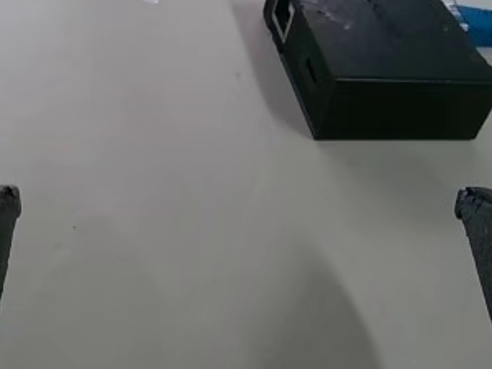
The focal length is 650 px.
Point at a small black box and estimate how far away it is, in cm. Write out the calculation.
Location: (382, 64)
Edge pixels: (279, 50), (476, 50)
Span in the image = 476 − 279 = 197 px
Actual span ≈ 4.8 cm
Depth = focal length × actual span ÷ span in the image = 650 × 4.8 ÷ 197 = 15.8 cm
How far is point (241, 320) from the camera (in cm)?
11.5
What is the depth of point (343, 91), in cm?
14.4
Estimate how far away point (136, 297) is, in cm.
11.4
